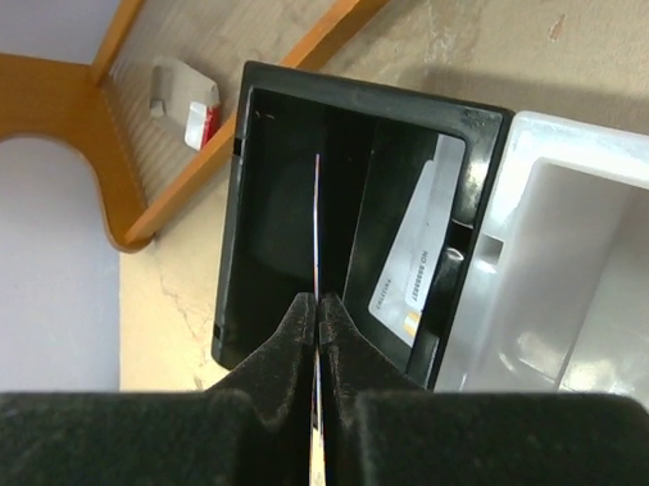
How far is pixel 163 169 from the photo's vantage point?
44.1cm

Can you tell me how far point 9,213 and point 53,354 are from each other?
172 millimetres

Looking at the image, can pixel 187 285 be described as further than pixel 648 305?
Yes

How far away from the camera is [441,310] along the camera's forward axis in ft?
0.474

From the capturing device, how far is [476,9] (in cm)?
21.2

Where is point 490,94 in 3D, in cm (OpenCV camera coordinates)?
(6.9, -6.2, 21.1)

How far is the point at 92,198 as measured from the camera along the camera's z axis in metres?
0.552

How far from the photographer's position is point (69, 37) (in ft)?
1.541

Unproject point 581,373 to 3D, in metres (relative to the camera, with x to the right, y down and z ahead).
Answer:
(0.099, 0.050, 0.192)

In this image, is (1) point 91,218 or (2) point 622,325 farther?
(1) point 91,218

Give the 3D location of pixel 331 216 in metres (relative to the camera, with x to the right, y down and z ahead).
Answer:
(0.003, -0.013, 0.254)

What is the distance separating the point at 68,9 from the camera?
0.463m

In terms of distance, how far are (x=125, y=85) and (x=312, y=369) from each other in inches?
18.41

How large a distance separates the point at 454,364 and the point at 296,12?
0.234m

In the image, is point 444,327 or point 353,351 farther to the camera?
point 444,327

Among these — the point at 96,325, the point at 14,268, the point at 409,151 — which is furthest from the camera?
the point at 96,325

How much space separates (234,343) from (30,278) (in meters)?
0.395

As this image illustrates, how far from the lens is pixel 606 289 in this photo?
0.602 ft

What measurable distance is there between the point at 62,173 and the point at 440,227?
0.445 m

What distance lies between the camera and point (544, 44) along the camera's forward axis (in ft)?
0.633

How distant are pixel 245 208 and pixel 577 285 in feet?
0.438

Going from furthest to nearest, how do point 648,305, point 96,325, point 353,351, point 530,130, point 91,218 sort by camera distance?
point 96,325
point 91,218
point 648,305
point 530,130
point 353,351

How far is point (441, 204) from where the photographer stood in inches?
9.00
